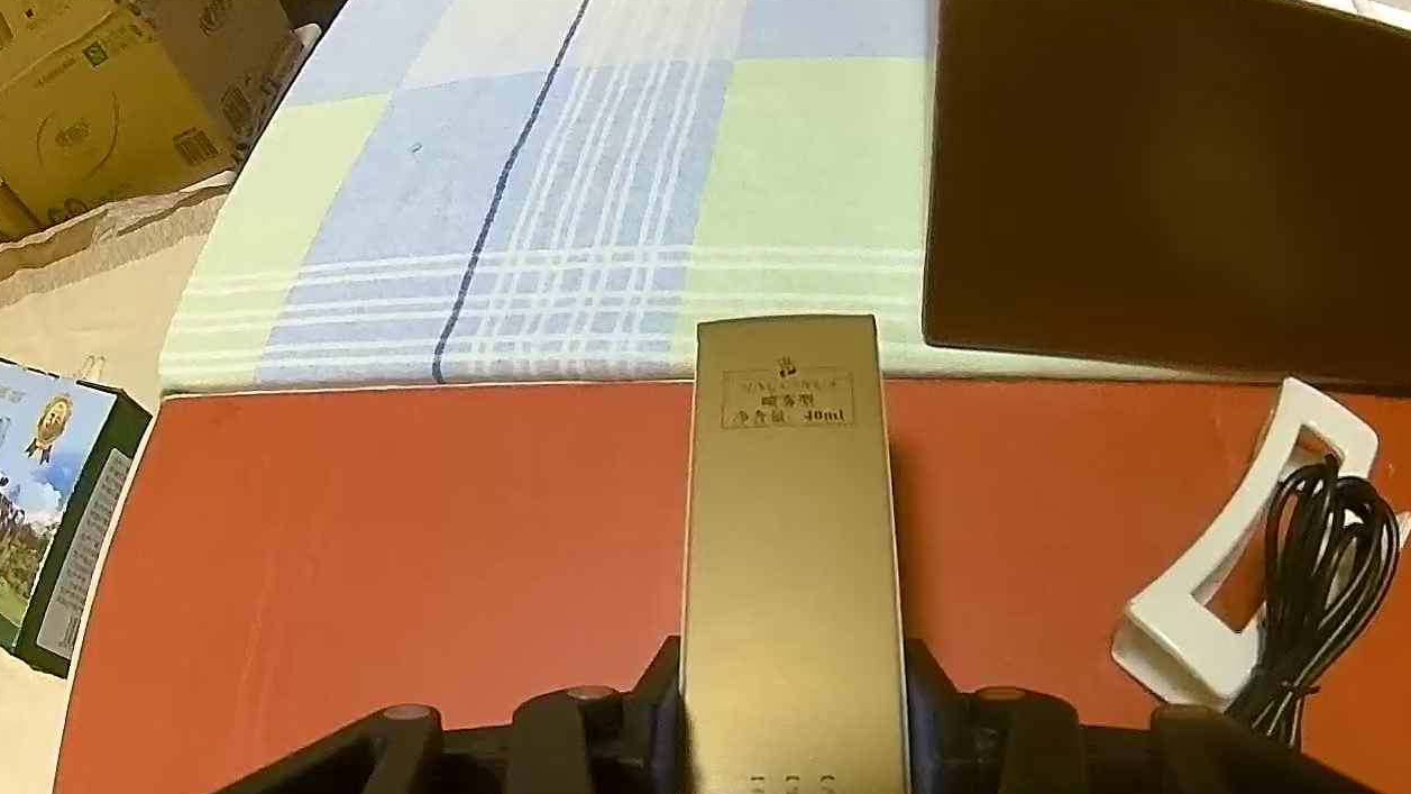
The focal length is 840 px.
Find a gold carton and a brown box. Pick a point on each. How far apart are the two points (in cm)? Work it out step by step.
Gold carton: pixel (796, 782), depth ≈ 11.4 cm
Brown box: pixel (129, 57), depth ≈ 62.7 cm
Difference across the image ≈ 89.1 cm
Depth difference = 62.7 − 11.4 = 51.3 cm
Distance = √(difference across the image² + depth difference²) = √(89.1² + 51.3²) = 102.8 cm
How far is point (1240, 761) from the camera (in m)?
0.080
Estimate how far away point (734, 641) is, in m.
0.123
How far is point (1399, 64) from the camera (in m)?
0.115
